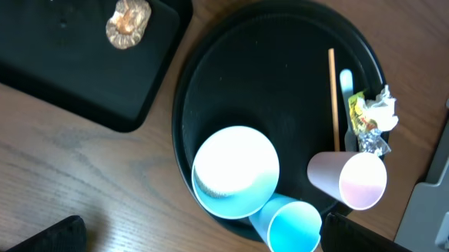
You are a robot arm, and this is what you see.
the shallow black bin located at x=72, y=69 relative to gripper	Left 6.4in, then up 0.6in, then forward 9.5in.
